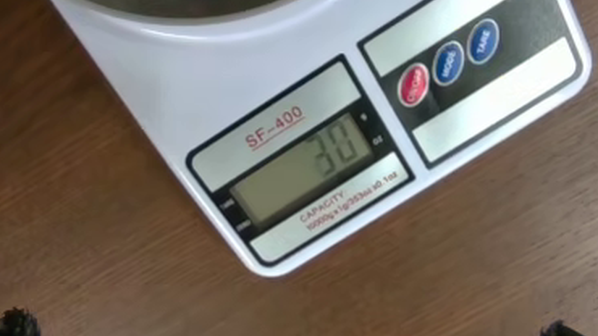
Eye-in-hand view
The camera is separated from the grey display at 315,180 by twenty centimetres.
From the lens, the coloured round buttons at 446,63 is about nineteen centimetres away.
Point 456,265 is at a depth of twenty-three centimetres.
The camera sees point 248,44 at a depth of eighteen centimetres.
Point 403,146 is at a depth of twenty centimetres.
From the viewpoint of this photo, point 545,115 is twenty-one centimetres away.
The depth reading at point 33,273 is twenty-two centimetres.
